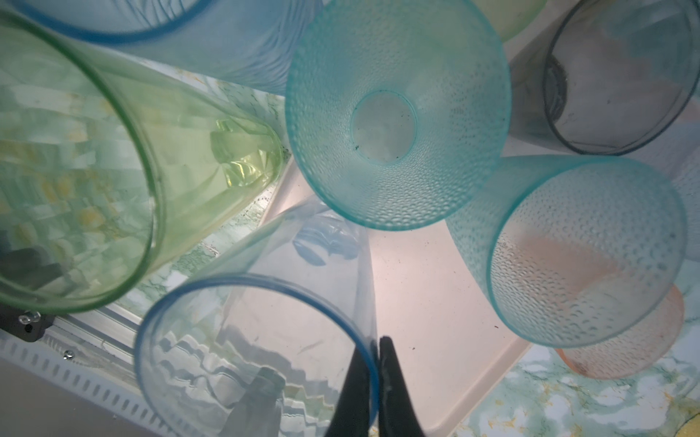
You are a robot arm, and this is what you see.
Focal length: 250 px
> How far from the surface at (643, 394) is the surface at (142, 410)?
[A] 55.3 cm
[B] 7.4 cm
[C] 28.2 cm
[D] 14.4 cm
[A]
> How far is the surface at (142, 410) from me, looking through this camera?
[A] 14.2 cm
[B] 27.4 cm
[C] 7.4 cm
[B]
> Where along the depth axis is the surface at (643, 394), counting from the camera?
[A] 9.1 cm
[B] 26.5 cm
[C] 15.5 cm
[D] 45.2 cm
[B]
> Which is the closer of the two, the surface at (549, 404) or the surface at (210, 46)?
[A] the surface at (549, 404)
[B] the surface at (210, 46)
[B]
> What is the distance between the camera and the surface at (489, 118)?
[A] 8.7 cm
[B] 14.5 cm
[A]
